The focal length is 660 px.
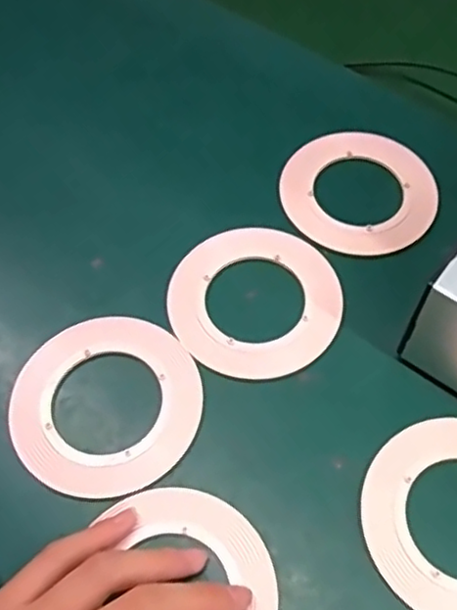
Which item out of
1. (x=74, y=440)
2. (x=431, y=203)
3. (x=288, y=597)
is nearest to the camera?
(x=288, y=597)

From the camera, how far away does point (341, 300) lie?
389 millimetres

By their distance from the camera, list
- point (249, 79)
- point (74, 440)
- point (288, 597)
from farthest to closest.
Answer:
point (249, 79) → point (74, 440) → point (288, 597)

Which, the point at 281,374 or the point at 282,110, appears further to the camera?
the point at 282,110

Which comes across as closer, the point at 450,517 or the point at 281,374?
the point at 450,517

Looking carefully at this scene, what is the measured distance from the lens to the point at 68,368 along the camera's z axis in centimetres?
37.3

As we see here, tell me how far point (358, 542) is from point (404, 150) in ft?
0.860

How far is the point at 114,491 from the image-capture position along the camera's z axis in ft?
1.109

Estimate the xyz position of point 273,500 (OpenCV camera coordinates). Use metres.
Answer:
(0.024, 0.101, 0.339)

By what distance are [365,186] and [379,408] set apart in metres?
0.157

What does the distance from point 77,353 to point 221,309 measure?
0.283 feet

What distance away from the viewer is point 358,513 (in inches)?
13.00

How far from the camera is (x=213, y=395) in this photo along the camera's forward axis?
36.6 centimetres

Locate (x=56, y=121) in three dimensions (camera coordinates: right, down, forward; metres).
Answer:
(-0.159, -0.170, 0.614)

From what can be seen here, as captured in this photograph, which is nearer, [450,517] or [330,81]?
[450,517]

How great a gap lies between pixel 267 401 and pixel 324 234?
0.393 feet

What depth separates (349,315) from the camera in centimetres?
38.4

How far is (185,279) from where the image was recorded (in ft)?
1.309

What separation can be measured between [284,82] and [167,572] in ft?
1.661

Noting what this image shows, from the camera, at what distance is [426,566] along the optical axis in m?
0.314

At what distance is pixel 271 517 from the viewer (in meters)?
0.336

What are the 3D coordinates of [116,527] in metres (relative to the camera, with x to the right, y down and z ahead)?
(-0.053, 0.107, 0.320)

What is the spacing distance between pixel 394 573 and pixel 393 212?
0.220m
